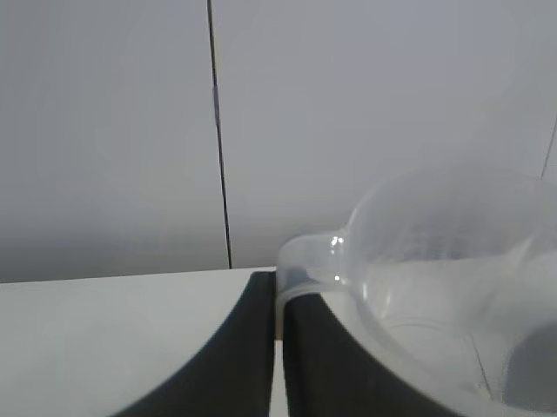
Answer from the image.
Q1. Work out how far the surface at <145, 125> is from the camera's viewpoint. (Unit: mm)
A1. The surface at <145, 125> sits about 480 millimeters away.

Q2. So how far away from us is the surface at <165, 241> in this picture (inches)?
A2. I'd estimate 21.7 inches.

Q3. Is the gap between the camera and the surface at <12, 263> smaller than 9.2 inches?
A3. No

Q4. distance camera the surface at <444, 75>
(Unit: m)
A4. Depth: 0.497 meters.

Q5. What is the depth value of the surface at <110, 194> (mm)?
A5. I'd say 513 millimeters.

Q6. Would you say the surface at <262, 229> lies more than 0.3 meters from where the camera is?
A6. Yes

